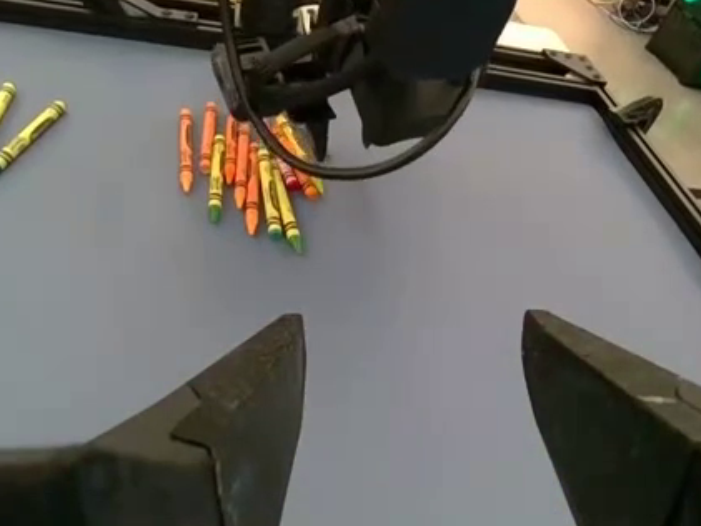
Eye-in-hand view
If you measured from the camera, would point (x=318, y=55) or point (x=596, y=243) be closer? Point (x=318, y=55) sits closer.
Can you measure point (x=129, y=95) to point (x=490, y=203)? My estimate is 30.3cm.
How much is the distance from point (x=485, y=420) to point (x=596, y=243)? approx 20.8cm
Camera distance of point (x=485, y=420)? 30.5cm from the camera.
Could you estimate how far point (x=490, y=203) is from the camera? The camera is 43.9cm from point (x=490, y=203).
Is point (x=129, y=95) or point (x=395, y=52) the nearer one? Should be point (x=395, y=52).
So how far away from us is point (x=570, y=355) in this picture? Its depth is about 8.4cm.
